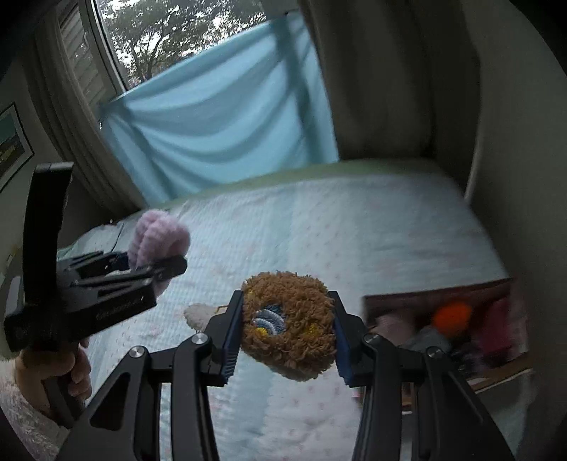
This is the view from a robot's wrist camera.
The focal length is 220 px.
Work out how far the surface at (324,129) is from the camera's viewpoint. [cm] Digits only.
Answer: 88.6
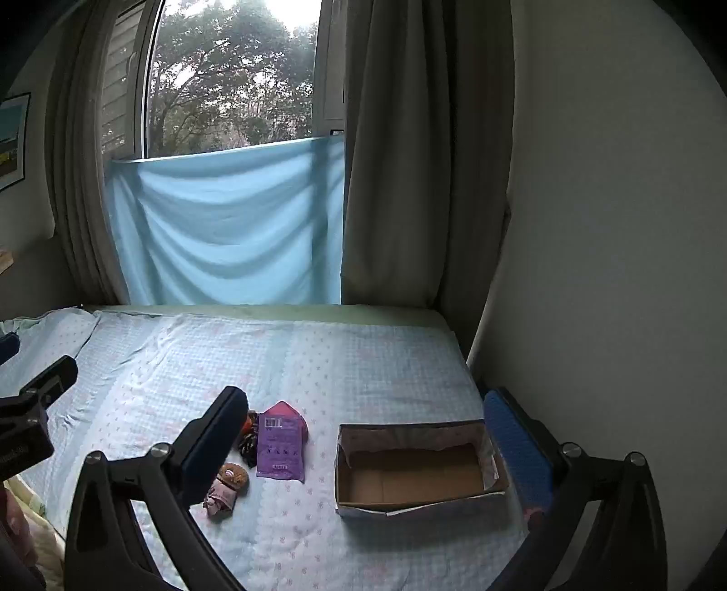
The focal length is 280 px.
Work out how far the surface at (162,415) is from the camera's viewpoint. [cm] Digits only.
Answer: 58.1
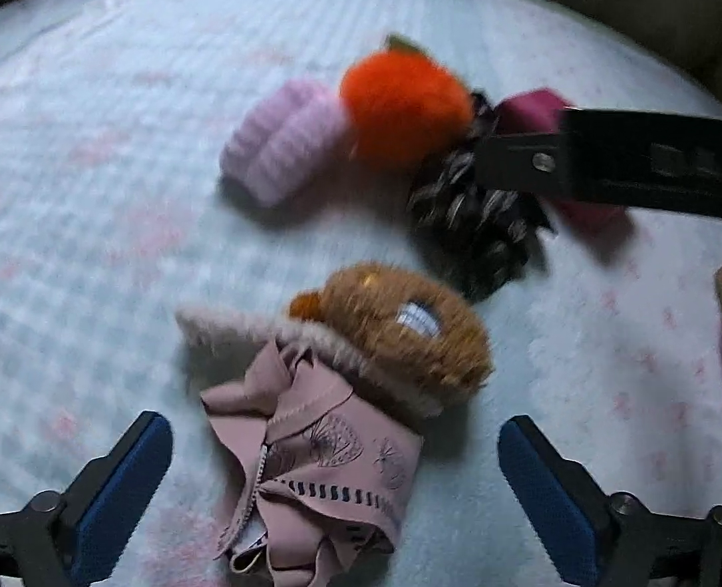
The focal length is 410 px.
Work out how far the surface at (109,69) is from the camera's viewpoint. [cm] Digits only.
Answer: 28.8
